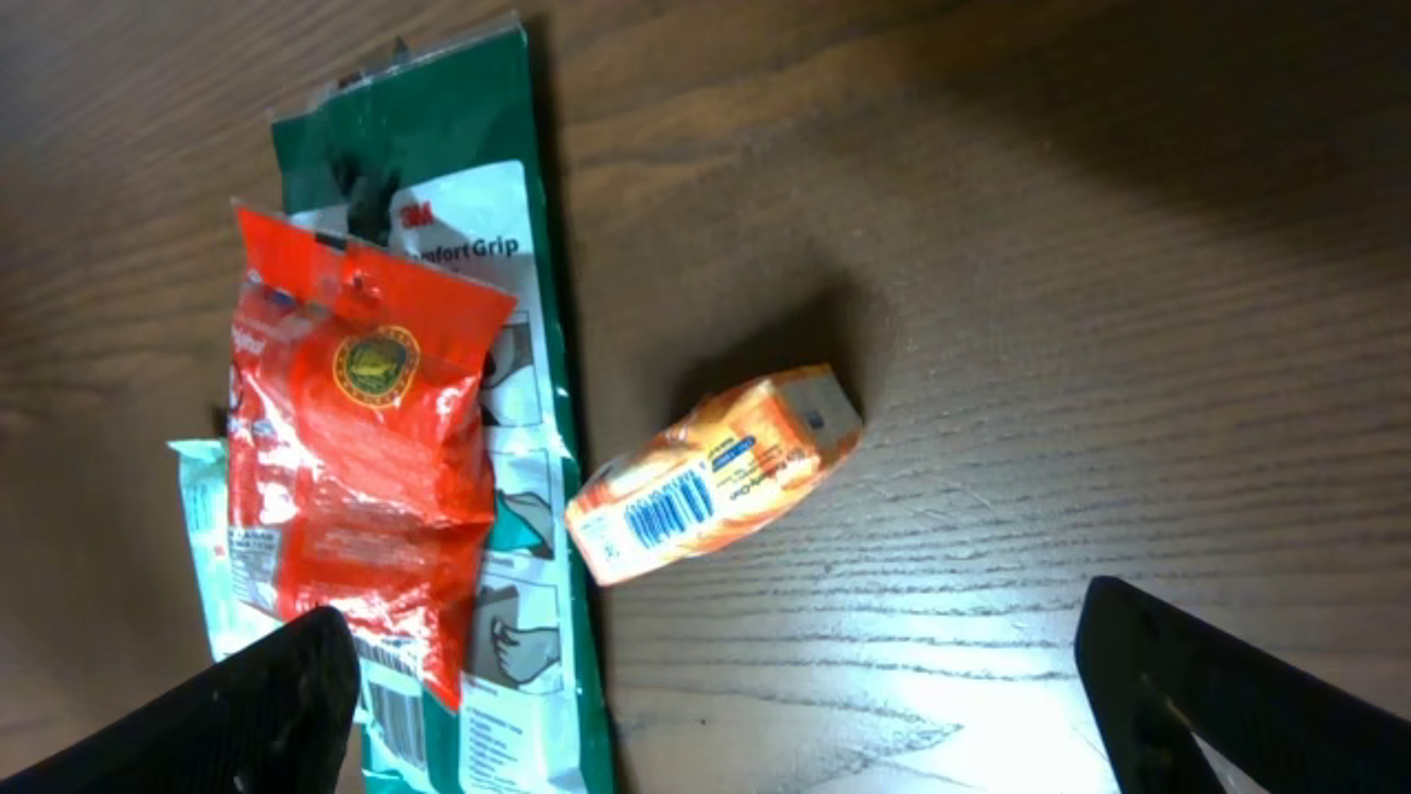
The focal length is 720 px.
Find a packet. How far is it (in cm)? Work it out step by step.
Pixel: (737, 462)
Endpoints: (682, 422), (749, 534)
Apparent span = √((749 - 682)² + (534 - 422)²) = 131 px
Physical span ≈ 3.2 cm
Distance from the camera = focal length · physical span / apparent span = 720 · 3.2 / 131 = 17.6 cm
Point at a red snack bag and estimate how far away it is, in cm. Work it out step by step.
Pixel: (364, 329)
Endpoints: (230, 448), (489, 472)
Apparent span = √((489 - 230)² + (472 - 448)²) = 260 px
Physical span ≈ 8.7 cm
Distance from the camera = focal length · physical span / apparent span = 720 · 8.7 / 260 = 24.1 cm
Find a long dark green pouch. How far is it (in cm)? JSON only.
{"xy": [408, 155], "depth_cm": 25.3}
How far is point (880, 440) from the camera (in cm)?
20.8
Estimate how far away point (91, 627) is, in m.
0.411
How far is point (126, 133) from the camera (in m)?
0.333
